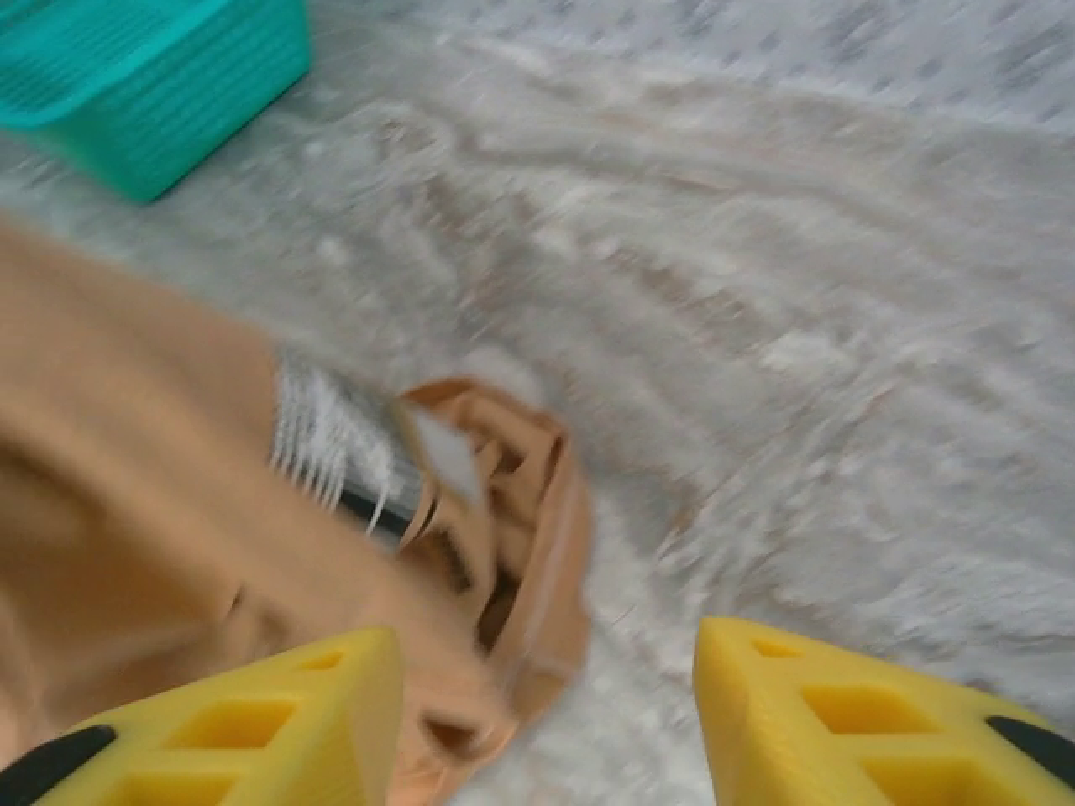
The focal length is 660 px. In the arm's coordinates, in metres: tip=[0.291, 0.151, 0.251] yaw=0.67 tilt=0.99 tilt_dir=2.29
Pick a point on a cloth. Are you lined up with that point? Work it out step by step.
Cloth: pixel (188, 541)
Where the gripper would land if lowered vertically: (587, 751)
Error right in the picture ≈ -0.100 m
Error up in the picture ≈ 0.042 m
Picture right, in the arm's axes = (cos(yaw), sin(yaw)) = (cos(0.67), sin(0.67)) = (0.784, 0.621)
Picture up, in the arm's axes = (-sin(yaw), cos(yaw)) = (-0.621, 0.784)
Move = error right · picture right + error up · picture up = -0.100 · (0.784, 0.621) + 0.042 · (-0.621, 0.784) = (-0.104, -0.029) m
Goal = tip + move = (0.291, 0.151) + (-0.104, -0.029) = (0.187, 0.122) m
Distance to move = √((-0.104)² + (-0.029)²) = 0.108 m
Lined up (within 0.02 m)? 0.108 ≥ 0.02, so no
